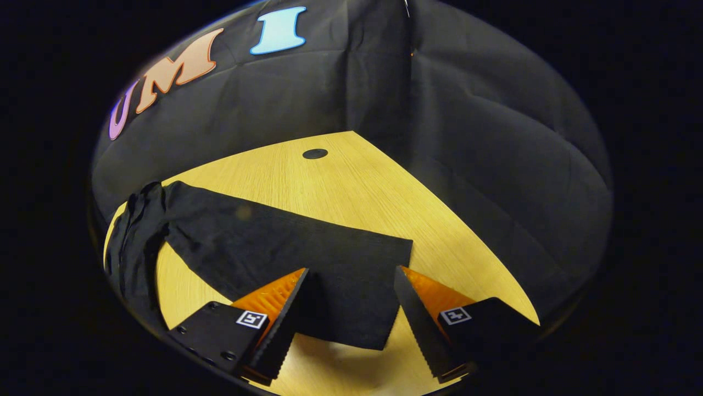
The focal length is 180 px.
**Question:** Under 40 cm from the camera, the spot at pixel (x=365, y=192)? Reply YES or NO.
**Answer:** YES.

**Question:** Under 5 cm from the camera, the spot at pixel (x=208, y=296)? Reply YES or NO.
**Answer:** NO.

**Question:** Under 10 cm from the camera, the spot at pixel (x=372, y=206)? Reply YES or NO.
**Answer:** NO.

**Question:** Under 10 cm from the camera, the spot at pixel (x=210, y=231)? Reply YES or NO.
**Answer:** NO.

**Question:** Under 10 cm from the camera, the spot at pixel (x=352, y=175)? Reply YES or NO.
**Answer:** NO.

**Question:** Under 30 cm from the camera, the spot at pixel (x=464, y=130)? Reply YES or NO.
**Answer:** NO.

